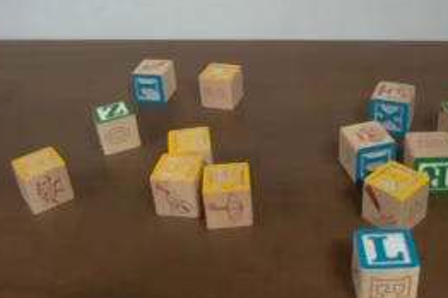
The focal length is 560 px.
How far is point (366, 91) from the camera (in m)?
0.517
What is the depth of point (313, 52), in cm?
59.8
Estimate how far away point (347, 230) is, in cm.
35.7
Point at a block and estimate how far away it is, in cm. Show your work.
Location: (383, 249)
Edge pixels: (353, 268), (419, 268)
Size in the image = 419 - 353 = 66 px
Physical size ≈ 3.4 cm
Distance from the camera = focal length * physical size / size in the image = 560 * 3.4 / 66 = 28.8 cm
